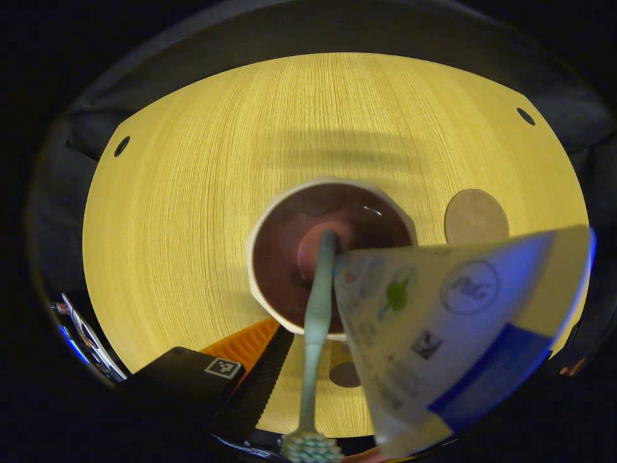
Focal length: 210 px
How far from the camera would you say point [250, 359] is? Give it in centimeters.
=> 8.7 centimeters
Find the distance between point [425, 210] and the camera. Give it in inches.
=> 8.1 inches
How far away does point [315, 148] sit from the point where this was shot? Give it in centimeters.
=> 23.0 centimeters
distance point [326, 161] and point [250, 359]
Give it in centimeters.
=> 22.5 centimeters
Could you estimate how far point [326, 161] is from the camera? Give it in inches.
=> 8.9 inches
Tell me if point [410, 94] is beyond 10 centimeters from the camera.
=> Yes
